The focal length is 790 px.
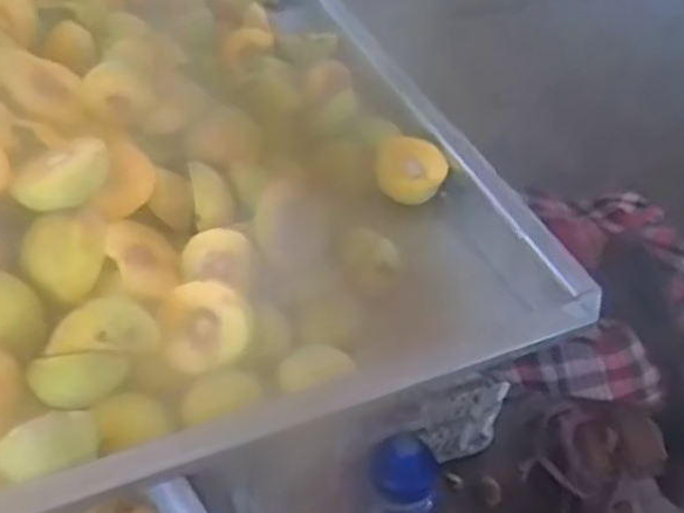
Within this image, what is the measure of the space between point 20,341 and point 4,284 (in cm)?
3.7

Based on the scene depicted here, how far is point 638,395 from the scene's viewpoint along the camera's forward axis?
640mm

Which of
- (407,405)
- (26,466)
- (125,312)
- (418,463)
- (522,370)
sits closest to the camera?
(26,466)

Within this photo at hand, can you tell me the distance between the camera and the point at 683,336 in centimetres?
70.1

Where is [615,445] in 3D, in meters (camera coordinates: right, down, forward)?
(0.227, 0.157, 0.658)

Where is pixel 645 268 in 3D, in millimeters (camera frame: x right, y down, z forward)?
(278, 11, 724)

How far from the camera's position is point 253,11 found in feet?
2.797

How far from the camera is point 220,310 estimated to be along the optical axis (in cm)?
52.9

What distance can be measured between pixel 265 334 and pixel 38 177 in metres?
0.186

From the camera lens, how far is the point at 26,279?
1.713ft

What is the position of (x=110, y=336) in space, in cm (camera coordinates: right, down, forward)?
(-13.8, 4.8, 47.6)

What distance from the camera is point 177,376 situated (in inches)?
20.57

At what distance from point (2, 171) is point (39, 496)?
211 millimetres

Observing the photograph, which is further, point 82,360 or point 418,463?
point 418,463

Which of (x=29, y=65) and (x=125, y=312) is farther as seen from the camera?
(x=29, y=65)

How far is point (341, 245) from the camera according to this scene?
648 millimetres

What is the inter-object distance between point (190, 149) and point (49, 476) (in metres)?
0.301

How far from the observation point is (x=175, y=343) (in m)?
0.528

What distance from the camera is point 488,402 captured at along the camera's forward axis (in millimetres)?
908

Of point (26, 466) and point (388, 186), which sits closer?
point (26, 466)

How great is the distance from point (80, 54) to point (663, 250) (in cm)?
55.3

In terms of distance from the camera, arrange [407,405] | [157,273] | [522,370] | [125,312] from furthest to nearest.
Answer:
[407,405], [522,370], [157,273], [125,312]

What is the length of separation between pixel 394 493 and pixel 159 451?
1.199ft
